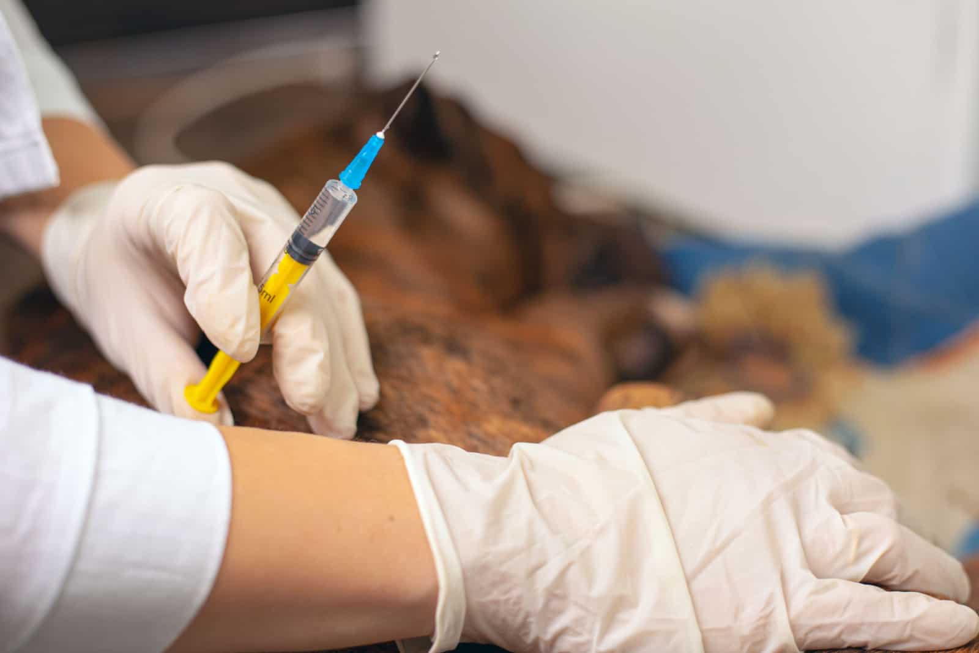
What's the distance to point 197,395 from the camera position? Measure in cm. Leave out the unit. 45.6
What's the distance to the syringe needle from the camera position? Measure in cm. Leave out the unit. 44.7
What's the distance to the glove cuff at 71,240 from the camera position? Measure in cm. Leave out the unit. 54.9
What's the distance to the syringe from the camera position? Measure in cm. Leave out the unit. 44.0
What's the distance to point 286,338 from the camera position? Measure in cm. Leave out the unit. 44.6
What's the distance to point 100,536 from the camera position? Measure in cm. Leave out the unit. 37.1
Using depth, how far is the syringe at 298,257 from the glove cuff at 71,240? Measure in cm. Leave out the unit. 15.3
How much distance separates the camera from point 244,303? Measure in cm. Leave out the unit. 43.1
